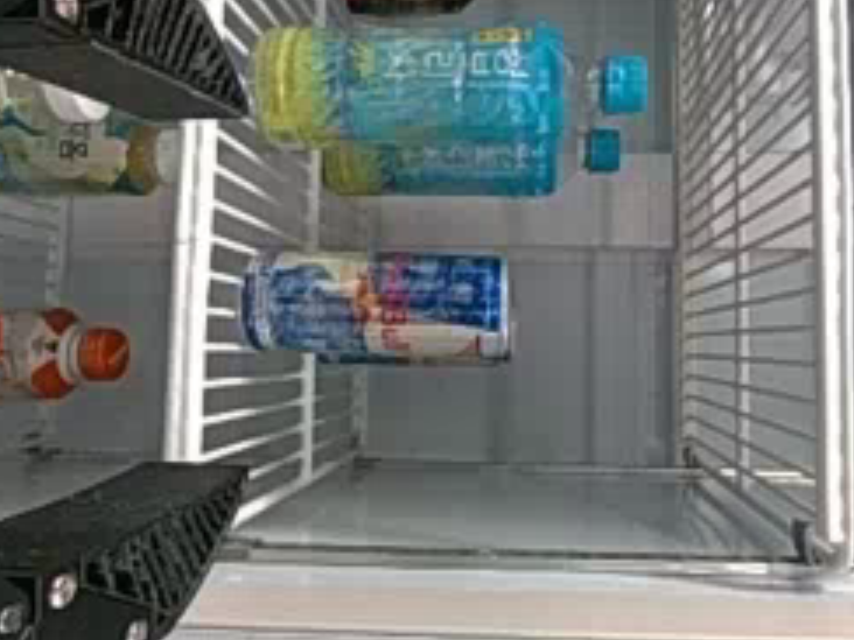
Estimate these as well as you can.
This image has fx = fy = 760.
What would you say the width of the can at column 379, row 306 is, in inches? Around 2.2 inches
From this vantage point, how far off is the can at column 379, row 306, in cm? Around 37.6 centimetres
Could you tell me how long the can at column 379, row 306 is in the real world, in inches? Around 5.3 inches
